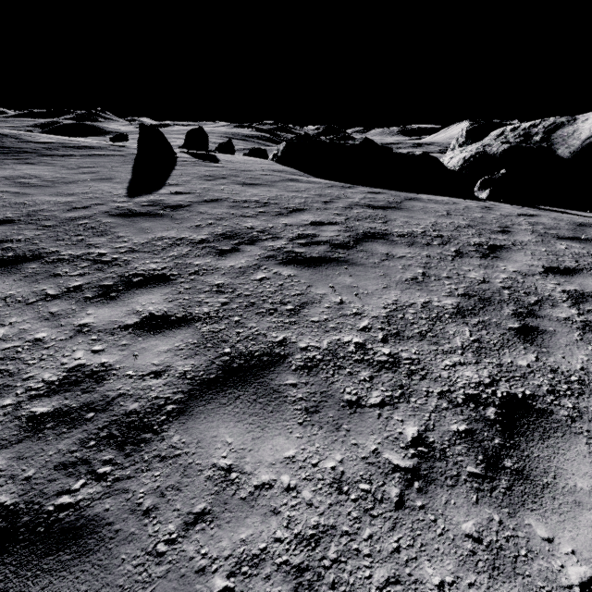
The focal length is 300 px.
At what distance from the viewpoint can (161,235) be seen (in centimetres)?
534

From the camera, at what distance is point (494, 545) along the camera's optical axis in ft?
5.16

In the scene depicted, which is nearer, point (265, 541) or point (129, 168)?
point (265, 541)

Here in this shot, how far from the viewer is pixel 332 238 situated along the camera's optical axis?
5547 mm

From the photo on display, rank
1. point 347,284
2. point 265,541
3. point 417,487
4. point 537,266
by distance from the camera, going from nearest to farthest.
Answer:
1. point 265,541
2. point 417,487
3. point 347,284
4. point 537,266

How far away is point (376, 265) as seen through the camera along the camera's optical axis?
4.56 metres

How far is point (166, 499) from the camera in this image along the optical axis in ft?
5.61

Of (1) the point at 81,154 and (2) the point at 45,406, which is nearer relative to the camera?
(2) the point at 45,406

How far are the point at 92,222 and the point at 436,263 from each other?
632 cm

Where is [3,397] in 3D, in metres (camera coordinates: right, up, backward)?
(-2.24, -0.78, -2.27)

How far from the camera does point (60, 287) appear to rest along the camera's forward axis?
3678mm

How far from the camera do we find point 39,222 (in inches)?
221

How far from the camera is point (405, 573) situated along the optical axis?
57.5 inches

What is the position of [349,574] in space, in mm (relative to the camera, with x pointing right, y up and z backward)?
(261, -1366, -1450)

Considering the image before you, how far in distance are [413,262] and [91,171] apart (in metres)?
10.5

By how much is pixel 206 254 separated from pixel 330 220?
9.80ft

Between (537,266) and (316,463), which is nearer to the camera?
(316,463)

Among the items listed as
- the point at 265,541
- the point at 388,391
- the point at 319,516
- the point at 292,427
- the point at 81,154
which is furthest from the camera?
the point at 81,154

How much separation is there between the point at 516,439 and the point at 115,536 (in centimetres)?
259

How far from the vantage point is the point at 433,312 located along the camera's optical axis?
11.5ft

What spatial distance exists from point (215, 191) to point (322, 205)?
306 centimetres

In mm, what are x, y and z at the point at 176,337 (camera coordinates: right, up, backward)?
(-1192, -410, -2945)

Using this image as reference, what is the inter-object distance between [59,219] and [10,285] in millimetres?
2737
